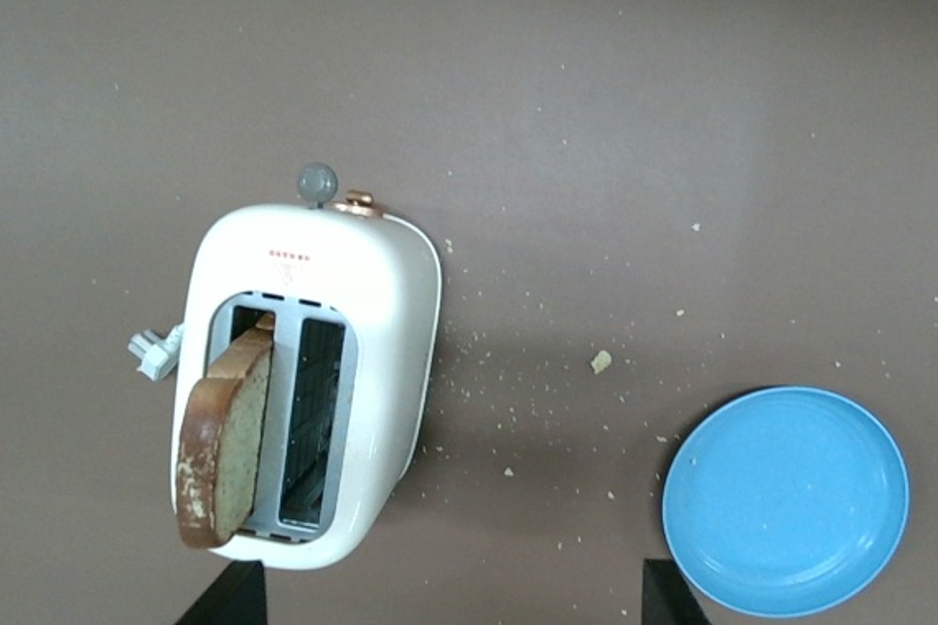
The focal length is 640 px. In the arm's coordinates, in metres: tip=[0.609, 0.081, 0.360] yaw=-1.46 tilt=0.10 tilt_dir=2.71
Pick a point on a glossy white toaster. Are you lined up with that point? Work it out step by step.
Glossy white toaster: at (384, 358)
Spot straight below the gripper: (506, 331)
Gap right in the image ≈ -0.065 m
Gap up in the image ≈ 0.012 m (as if seen from straight overhead; perspective puts the point's pixel below the landing spot)
Image right, in the arm's axes = (cos(yaw), sin(yaw)) = (cos(-1.46), sin(-1.46)) = (0.111, -0.994)
Image up, in the arm's axes = (-sin(yaw), cos(yaw)) = (0.994, 0.111)
Move = gap right × image right + gap up × image up = -0.065 × (0.111, -0.994) + 0.012 × (0.994, 0.111) = (0.005, 0.066) m
Goal = tip + move = (0.609, 0.081) + (0.005, 0.066) = (0.614, 0.147) m
Distance to move = √(0.005² + 0.066²) = 0.066 m
Lined up (within 0.02 m)? 0.066 ≥ 0.02, so no
